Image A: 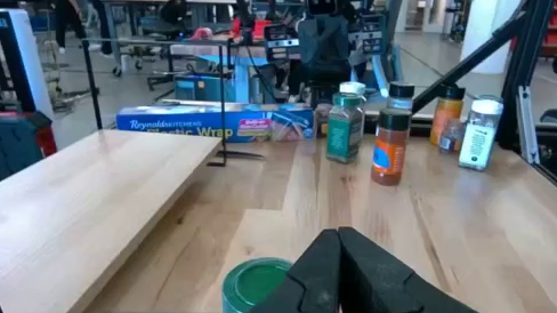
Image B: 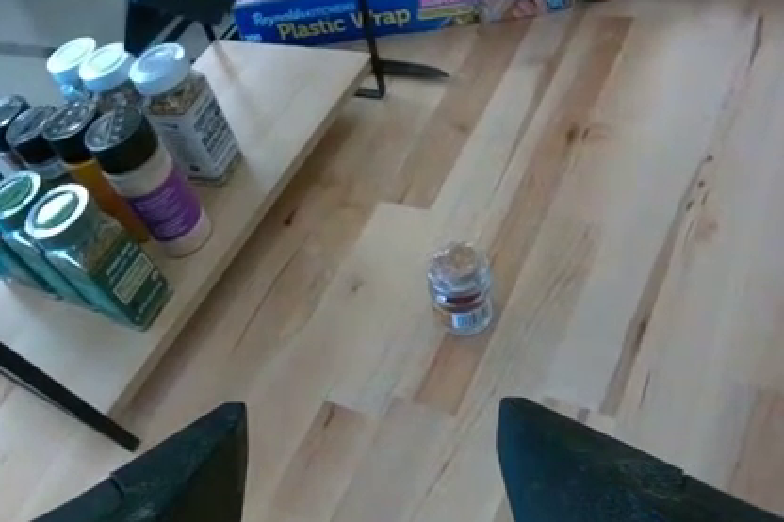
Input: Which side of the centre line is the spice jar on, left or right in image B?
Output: left
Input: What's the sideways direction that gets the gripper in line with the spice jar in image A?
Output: right
